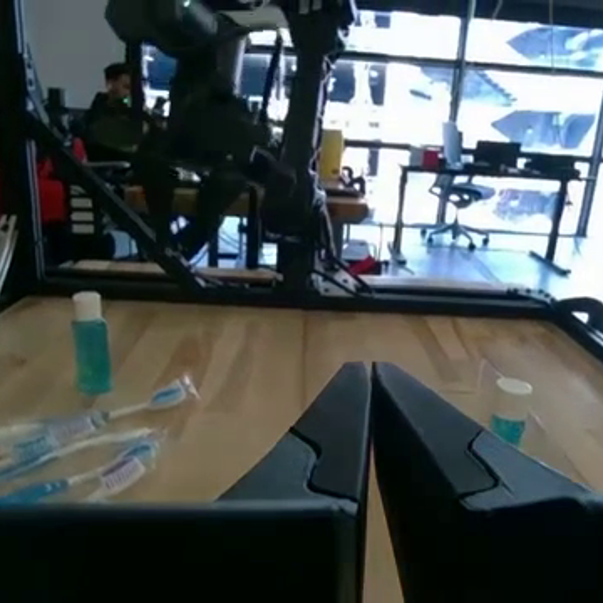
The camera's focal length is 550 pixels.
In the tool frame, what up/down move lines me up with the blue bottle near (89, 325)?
Down 136 millimeters

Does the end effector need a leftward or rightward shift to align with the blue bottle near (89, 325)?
Left

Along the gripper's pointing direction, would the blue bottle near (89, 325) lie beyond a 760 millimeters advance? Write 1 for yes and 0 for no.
0

